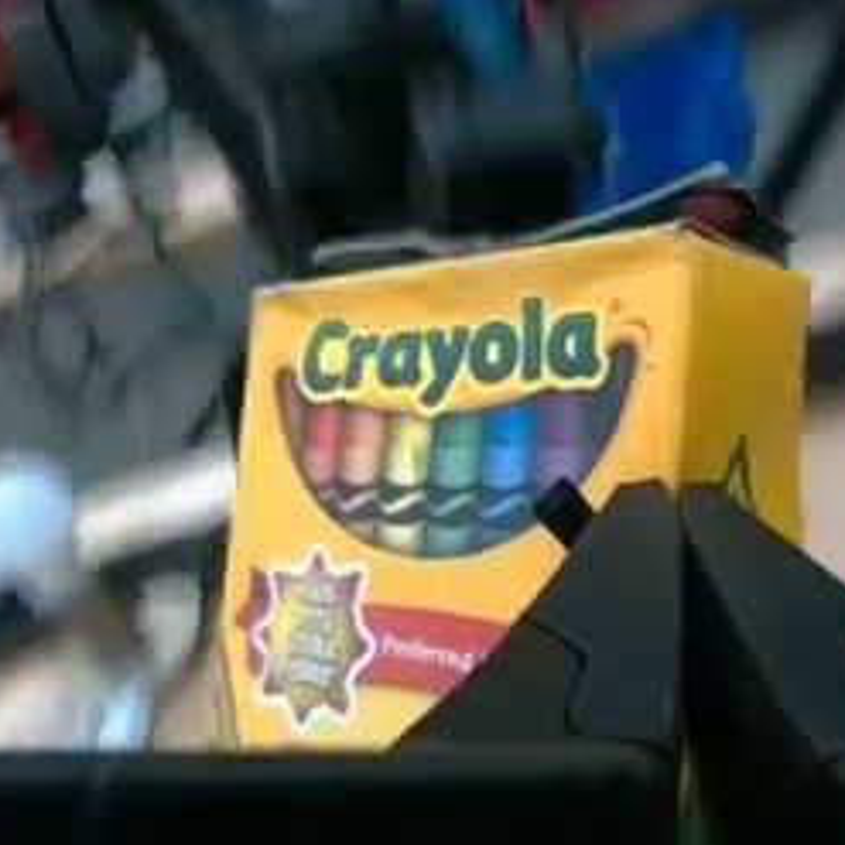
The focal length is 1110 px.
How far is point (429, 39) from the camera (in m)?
0.378
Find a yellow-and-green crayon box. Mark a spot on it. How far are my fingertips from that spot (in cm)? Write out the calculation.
Where the fingertips would meet: pixel (676, 542), depth: about 11.0 cm
Yellow-and-green crayon box: pixel (590, 360), depth: about 11.4 cm
Forward = object depth - fingertip depth = 11.4 - 11.0 = 0.4 cm
Right of the fingertips: about -0.8 cm
Down from the fingertips: about -1.8 cm
Distance = sqrt(forward^2 + right^2 + down^2) = sqrt(0.4^2 + (-0.8)^2 + (-1.8)^2) = 2.0 cm
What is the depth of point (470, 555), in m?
0.117
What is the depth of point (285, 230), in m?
0.443
